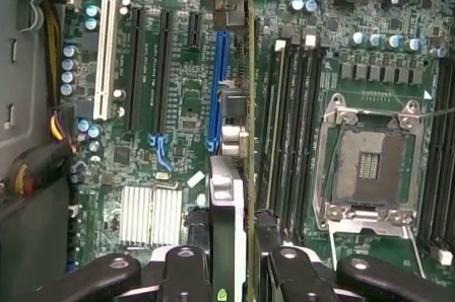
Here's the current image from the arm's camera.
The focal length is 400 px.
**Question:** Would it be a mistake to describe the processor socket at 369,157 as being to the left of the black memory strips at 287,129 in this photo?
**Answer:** yes

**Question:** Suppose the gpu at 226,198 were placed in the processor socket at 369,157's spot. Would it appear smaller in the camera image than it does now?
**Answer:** yes

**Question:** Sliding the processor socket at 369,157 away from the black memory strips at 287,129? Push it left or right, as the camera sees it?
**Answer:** right

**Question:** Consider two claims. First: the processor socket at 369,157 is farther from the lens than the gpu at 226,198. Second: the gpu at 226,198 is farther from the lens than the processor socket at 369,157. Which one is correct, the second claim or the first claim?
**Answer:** the first claim

